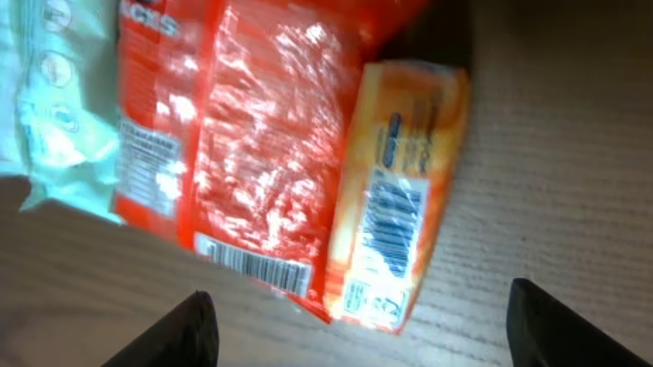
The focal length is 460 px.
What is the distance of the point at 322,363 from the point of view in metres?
0.21

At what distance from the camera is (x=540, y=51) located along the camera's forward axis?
0.476 ft

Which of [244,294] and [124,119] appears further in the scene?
[244,294]

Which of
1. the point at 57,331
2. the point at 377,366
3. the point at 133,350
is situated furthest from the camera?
the point at 57,331

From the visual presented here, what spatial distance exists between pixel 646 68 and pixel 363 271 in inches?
4.34

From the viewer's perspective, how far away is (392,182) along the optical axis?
118 mm

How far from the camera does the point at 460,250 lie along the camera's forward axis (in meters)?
0.17

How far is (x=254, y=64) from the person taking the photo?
136 mm

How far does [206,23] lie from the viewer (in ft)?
0.45

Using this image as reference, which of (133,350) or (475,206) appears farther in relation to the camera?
(475,206)

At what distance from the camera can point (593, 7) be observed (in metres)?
0.14

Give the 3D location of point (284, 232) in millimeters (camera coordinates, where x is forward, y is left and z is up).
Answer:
(158, 14, -16)

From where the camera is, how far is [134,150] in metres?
0.16

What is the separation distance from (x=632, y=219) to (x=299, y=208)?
0.376 feet

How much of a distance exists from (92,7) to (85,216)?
0.345 feet

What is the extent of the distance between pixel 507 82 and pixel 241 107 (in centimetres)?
8.9

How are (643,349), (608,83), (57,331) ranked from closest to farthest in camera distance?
1. (608,83)
2. (643,349)
3. (57,331)

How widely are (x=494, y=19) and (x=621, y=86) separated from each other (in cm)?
4.6

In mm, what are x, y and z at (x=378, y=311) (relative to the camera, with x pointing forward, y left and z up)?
(130, -15, -36)

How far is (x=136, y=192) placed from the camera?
0.17 metres

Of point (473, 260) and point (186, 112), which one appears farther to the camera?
point (473, 260)

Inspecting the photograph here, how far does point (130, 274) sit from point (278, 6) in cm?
15.6

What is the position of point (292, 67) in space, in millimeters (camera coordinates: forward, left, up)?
(134, 10, 34)
